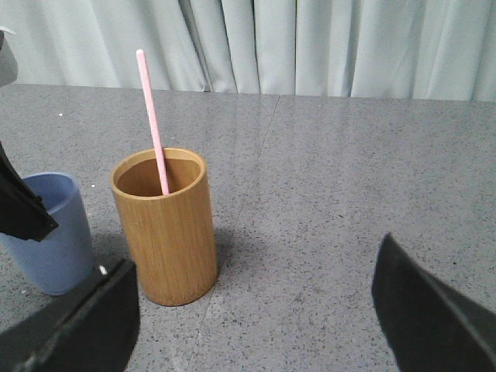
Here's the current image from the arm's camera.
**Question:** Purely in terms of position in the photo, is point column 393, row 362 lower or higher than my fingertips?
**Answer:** Lower.

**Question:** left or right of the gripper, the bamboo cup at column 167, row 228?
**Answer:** Left.

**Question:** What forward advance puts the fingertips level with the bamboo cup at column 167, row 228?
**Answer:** About 18.0 centimeters.

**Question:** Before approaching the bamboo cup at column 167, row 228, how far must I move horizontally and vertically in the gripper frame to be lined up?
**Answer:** Left: 6.8 centimeters, down: 7.8 centimeters.

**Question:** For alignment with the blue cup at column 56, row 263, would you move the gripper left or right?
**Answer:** Left.

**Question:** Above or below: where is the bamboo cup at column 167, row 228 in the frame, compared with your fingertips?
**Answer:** Above.

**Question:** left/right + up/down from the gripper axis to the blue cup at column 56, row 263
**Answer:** Left: 17.8 centimeters, down: 12.7 centimeters.

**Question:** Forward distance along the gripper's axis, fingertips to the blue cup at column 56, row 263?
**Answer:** About 20.4 centimeters.

